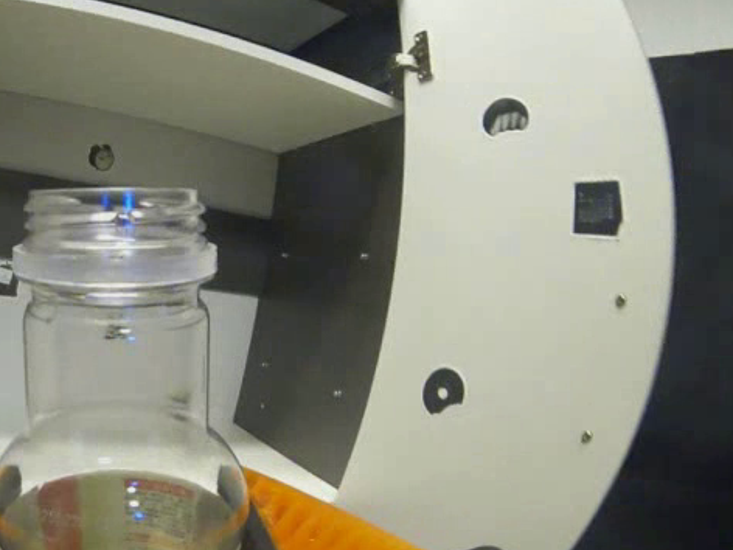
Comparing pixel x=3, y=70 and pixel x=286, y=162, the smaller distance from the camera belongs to pixel x=3, y=70.
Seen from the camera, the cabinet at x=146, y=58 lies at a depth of 0.38 metres.
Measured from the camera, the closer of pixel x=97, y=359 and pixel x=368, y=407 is pixel x=97, y=359.
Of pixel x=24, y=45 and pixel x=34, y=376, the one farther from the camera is pixel x=24, y=45.
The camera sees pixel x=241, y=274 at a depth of 0.63 metres.
